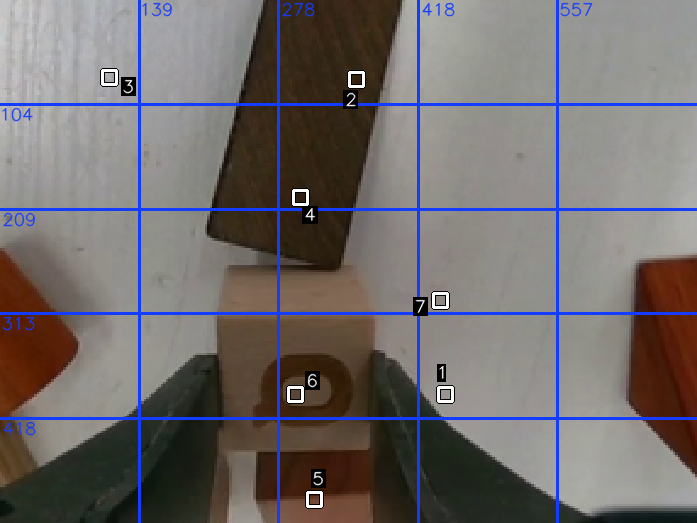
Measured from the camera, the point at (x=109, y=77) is 16.9 cm away.
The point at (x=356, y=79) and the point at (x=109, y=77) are 5.6 cm apart.
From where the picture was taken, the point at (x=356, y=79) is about 16.4 cm away.
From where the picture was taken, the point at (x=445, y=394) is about 20.2 cm away.
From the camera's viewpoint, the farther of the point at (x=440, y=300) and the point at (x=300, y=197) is the point at (x=440, y=300).
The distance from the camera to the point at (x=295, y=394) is 14.2 cm.
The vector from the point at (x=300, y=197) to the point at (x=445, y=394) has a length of 7.5 cm.
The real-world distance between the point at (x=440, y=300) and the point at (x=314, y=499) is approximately 6.2 cm.
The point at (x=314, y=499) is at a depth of 16.0 cm.
